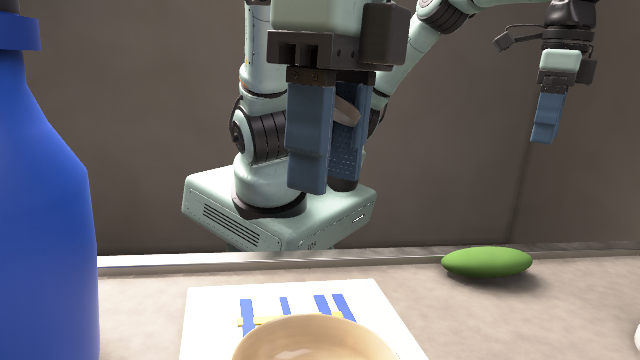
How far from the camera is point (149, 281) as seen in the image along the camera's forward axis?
56.8 centimetres

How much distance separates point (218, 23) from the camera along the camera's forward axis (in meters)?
2.00

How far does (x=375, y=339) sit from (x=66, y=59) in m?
2.04

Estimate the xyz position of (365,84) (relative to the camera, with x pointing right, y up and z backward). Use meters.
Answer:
(0.034, 0.071, -0.312)

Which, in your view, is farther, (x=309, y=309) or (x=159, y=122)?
(x=159, y=122)

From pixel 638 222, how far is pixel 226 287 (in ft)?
6.80

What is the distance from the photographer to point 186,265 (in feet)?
1.95

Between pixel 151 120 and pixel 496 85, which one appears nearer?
pixel 151 120

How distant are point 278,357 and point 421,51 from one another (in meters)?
0.72

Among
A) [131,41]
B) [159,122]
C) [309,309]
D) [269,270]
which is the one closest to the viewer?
[309,309]

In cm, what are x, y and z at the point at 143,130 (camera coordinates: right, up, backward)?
(-86.4, 24.2, -206.2)

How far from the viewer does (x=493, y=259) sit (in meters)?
0.62

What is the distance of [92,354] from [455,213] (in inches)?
97.54

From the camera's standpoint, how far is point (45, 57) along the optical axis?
1.88 metres

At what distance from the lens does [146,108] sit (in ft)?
6.68

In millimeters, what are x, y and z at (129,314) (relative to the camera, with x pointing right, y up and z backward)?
(-224, -158, -495)

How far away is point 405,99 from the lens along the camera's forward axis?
2.33m

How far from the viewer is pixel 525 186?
2.61 metres

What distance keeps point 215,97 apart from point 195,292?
168.7cm

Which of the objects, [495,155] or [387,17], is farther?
[495,155]

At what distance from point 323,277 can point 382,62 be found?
416 mm

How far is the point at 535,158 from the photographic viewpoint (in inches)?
99.76

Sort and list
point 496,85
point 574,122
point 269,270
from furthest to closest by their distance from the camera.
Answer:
point 496,85 → point 574,122 → point 269,270
